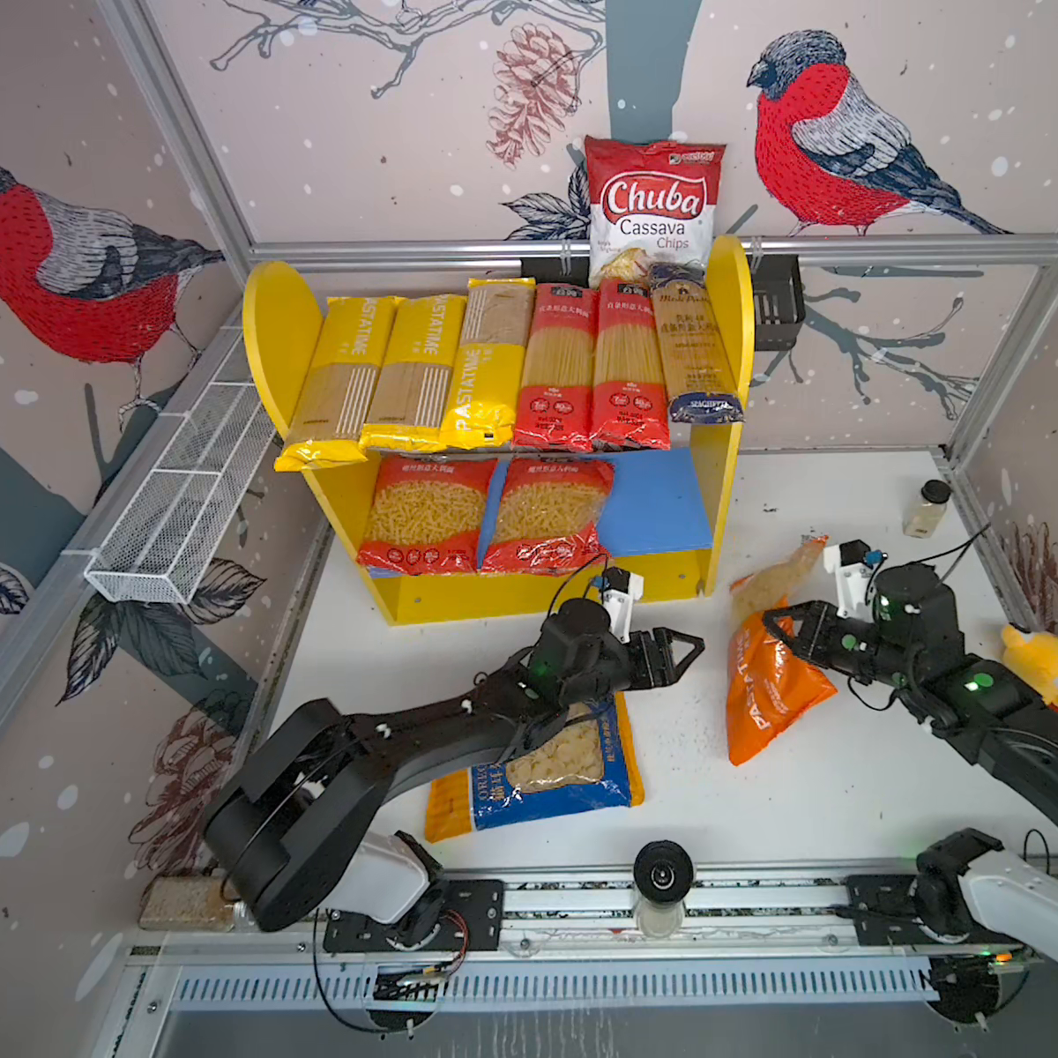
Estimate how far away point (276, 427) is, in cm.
68.2
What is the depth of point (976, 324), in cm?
107.1
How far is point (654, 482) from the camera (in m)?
1.006
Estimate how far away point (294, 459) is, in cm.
65.4
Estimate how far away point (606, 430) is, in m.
0.659
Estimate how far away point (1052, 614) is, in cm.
101.2
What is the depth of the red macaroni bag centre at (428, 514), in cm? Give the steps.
Physical size ≈ 17.0 cm
Endpoints: (369, 505), (486, 523)
Size in pixels = √((486 - 369)² + (523 - 505)²) = 118 px
Focal length ≈ 640 px
Depth = focal length · physical size / size in pixels = 640 · 17.0 / 118 = 92.2 cm
